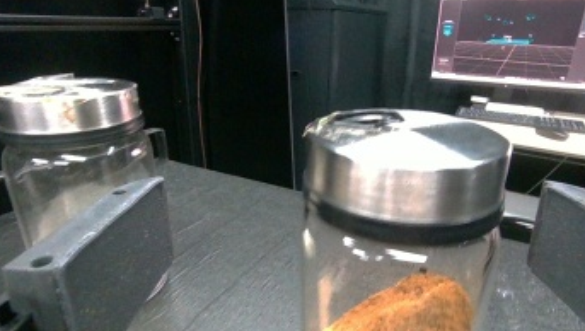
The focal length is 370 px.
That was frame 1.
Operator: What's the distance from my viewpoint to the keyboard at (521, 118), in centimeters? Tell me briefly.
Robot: Close to 122.5 cm.
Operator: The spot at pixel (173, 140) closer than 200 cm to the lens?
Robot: Yes
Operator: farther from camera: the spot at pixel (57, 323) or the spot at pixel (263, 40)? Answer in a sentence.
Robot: My answer is the spot at pixel (263, 40).
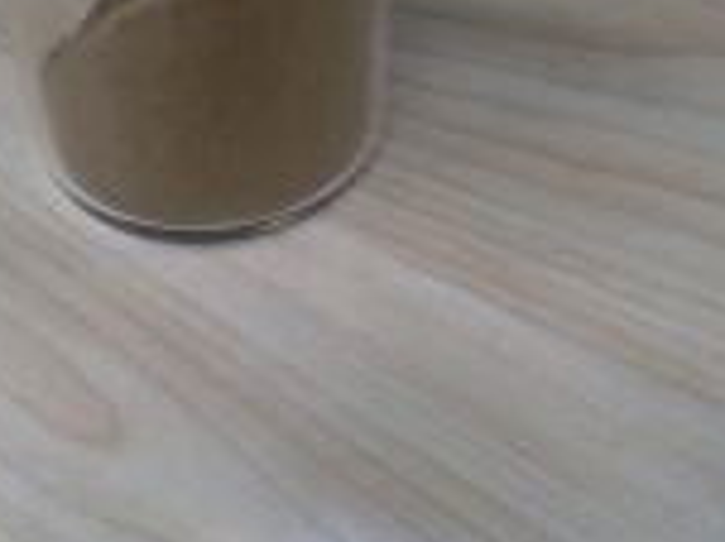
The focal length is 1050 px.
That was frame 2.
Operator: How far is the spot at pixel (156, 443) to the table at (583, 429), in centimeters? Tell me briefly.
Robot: Straight line: 7.9 cm.
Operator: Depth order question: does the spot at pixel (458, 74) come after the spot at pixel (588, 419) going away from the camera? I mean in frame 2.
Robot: Yes
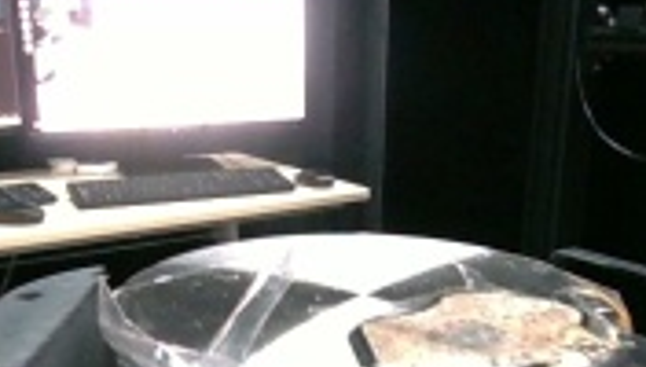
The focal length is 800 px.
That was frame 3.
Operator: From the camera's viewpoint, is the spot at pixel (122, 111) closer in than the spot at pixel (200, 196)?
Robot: No
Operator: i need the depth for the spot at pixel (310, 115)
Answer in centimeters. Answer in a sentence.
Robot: It's roughly 195.6 cm from the lens.
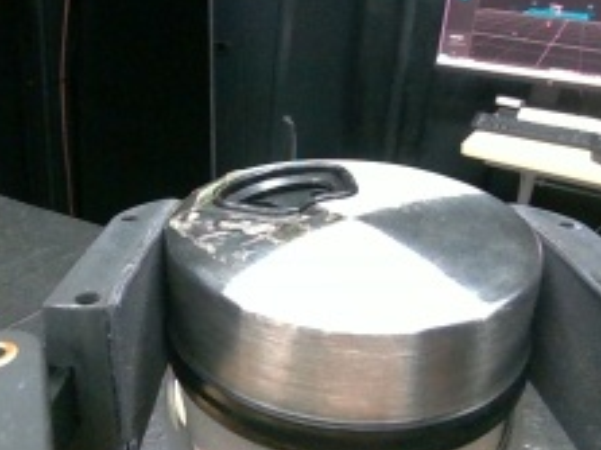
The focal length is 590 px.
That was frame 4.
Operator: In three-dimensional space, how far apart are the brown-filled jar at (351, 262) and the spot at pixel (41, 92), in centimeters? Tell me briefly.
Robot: Looks like 129.0 cm.
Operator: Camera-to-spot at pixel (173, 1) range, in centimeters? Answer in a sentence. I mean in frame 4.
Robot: It's 109.3 cm away.
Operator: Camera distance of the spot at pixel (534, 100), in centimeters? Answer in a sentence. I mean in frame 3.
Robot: The spot at pixel (534, 100) sits about 142.0 cm away.
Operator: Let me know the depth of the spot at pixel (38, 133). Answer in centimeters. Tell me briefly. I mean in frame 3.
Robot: Roughly 161.4 cm.
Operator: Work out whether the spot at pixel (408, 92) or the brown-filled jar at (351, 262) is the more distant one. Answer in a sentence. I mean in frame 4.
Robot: I think the spot at pixel (408, 92).
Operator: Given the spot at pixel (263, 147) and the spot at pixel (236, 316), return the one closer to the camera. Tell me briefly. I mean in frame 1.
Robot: The spot at pixel (236, 316).
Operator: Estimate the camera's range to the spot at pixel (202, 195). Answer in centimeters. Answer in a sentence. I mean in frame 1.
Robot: It's 28.9 cm away.
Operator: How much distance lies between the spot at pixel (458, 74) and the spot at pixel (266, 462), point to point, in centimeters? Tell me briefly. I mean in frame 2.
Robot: 11.9 cm or so.
